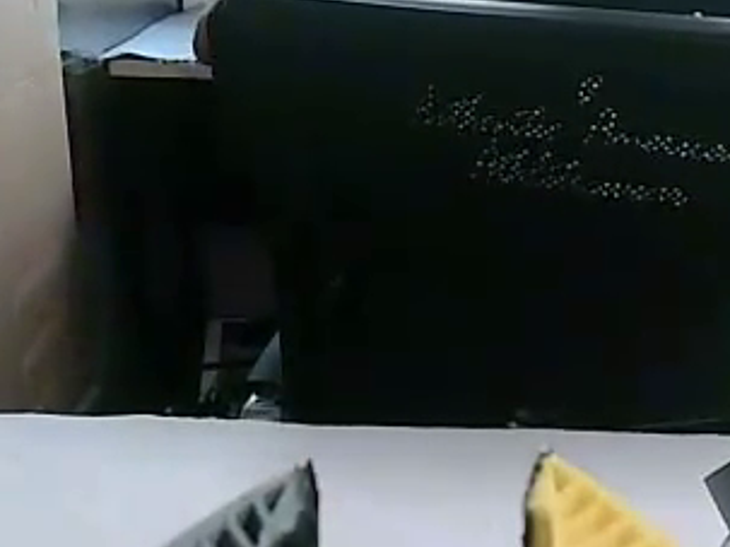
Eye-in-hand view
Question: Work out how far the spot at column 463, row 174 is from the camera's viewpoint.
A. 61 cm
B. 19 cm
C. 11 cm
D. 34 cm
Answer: A.

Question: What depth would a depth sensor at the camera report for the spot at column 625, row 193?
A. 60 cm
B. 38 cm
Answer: A.

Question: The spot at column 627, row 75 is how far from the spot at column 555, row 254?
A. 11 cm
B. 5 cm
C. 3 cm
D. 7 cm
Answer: A.

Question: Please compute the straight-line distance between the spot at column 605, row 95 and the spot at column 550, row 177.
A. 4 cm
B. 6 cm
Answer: B.

